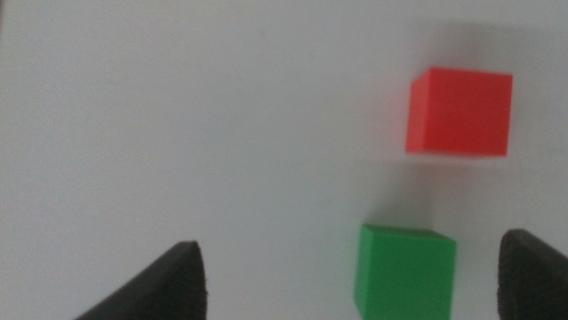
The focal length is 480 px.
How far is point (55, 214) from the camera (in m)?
0.31
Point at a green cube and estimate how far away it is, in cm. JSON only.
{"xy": [405, 275], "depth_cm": 27.1}
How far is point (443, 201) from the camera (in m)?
0.33
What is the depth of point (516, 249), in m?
0.11
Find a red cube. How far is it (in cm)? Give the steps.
Position in the image: (459, 111)
Opposite edges: (455, 156), (462, 68)
Size in the image = sqrt((462 - 455)**2 + (156 - 68)**2) = 88 px
Physical size ~ 5.1 cm
Depth = focal length * physical size / size in the image = 480 * 5.1 / 88 = 27.8 cm
